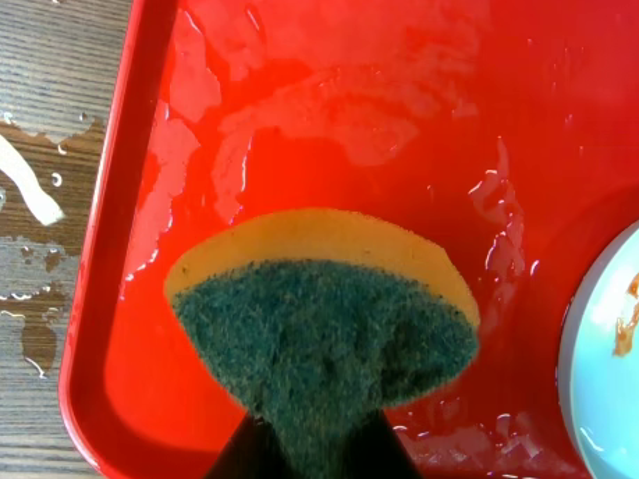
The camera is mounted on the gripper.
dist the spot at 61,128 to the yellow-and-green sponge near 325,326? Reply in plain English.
Straight line: 166 mm.
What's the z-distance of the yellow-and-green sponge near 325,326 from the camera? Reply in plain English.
I'd say 74 mm.
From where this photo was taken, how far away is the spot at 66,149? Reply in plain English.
It's 186 mm away.
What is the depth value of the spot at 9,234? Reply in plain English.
Roughly 183 mm.
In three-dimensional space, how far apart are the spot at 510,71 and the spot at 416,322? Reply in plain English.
191 mm
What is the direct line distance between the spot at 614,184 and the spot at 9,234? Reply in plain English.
Straight line: 291 mm.
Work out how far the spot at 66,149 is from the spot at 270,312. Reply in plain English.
Roughly 156 mm in a straight line.
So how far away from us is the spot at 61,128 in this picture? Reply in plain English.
Around 186 mm.
